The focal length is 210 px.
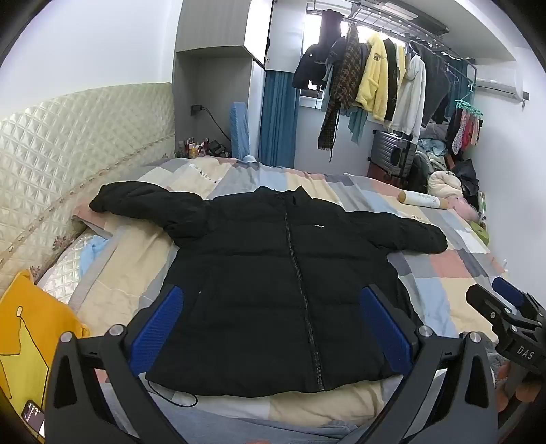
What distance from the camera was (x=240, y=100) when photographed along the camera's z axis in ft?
4.527

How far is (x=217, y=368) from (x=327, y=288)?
0.902ft

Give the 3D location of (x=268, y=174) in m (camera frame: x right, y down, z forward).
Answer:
(-0.010, -0.253, 1.038)

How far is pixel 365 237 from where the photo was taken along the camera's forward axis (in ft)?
2.000

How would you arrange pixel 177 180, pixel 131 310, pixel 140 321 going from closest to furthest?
pixel 140 321, pixel 131 310, pixel 177 180

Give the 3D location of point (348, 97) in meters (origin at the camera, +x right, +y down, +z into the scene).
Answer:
(0.531, -0.862, 1.158)

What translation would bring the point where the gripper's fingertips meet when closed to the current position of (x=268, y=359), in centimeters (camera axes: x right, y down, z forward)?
(-0.3, 17.5, 14.9)

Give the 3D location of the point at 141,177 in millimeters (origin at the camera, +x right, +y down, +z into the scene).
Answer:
(-525, -196, 727)

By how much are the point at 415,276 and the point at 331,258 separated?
0.290 metres

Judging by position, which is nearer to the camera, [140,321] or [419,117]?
[140,321]

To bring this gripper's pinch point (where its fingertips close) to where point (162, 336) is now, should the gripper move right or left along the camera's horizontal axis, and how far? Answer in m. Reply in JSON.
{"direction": "left", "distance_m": 0.051}

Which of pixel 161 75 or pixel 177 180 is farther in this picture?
pixel 161 75

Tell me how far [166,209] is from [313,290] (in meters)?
0.433

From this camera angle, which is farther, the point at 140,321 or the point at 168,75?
the point at 168,75

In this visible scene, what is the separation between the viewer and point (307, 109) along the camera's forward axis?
6.902 feet

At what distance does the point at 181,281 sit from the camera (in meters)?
0.410

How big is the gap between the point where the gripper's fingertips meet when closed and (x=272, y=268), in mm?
351

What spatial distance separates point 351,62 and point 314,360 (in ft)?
5.156

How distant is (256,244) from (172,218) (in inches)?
9.45

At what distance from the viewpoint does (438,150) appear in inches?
63.18

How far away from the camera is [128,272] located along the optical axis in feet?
1.433

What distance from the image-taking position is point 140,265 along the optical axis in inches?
18.20

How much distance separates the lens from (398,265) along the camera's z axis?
0.550 metres

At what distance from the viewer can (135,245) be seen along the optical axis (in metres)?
0.502

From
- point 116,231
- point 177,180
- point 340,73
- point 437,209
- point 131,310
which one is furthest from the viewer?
point 340,73

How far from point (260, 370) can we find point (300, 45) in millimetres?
2496

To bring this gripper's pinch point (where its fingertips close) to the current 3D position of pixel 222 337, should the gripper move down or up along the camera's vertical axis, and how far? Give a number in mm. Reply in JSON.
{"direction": "down", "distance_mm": 155}
